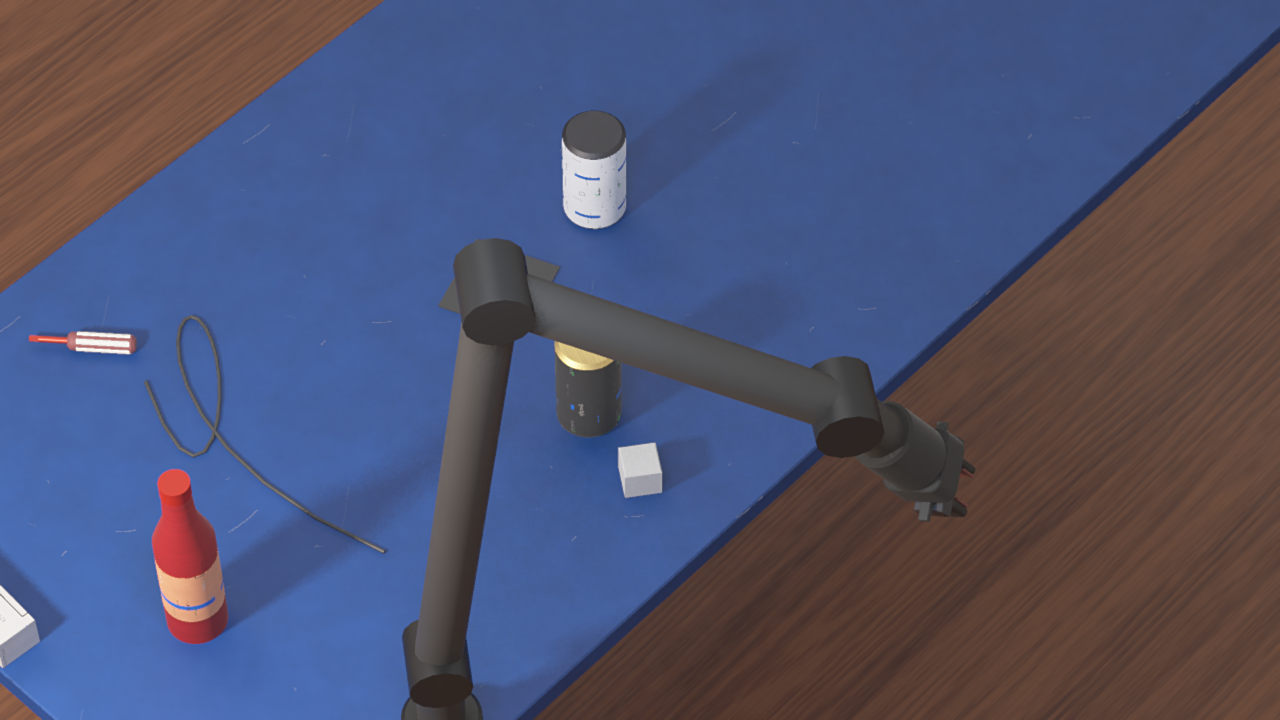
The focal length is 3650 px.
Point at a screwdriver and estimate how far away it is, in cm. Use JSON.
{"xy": [93, 342], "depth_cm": 373.7}
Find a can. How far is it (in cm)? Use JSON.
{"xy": [586, 391], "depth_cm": 362.2}
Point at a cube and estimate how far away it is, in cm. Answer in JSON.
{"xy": [640, 470], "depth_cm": 362.0}
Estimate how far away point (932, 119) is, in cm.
394.2
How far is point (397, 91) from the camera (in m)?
3.965
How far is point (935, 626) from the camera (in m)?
4.361
